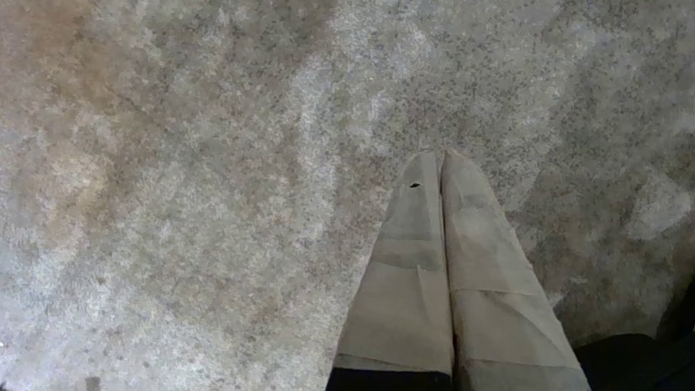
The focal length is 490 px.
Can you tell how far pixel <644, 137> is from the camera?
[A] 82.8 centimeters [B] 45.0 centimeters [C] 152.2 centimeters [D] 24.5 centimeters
B

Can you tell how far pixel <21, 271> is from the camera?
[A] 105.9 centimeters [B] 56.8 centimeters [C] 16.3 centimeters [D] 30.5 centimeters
B

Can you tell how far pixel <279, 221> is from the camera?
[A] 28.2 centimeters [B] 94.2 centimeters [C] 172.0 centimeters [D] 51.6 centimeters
D

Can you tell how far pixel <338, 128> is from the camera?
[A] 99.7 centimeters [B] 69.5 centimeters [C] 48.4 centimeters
C

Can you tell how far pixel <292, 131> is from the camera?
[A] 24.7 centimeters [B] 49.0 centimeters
B

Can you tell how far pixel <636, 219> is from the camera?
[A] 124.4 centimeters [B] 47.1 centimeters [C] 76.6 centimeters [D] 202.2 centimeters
B

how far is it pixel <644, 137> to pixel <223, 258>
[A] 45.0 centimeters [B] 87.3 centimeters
A

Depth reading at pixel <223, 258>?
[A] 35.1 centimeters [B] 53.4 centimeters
B

